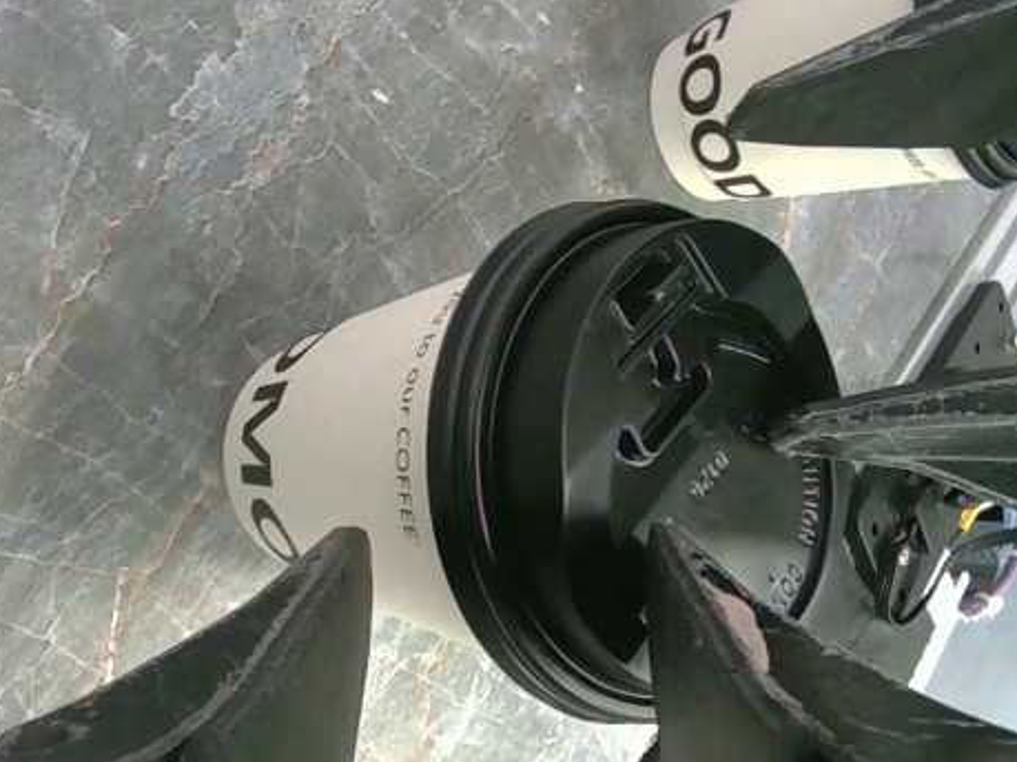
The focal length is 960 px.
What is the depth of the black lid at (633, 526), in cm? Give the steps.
True span ≈ 8.3 cm
Edges: (633, 204), (633, 718)
Apparent span = 718 - 204 = 514 px
Depth = focal length * true span / apparent span = 960 * 8.3 / 514 = 15.5 cm
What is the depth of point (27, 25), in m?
0.201
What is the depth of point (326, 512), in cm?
17.5
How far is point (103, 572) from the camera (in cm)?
21.0
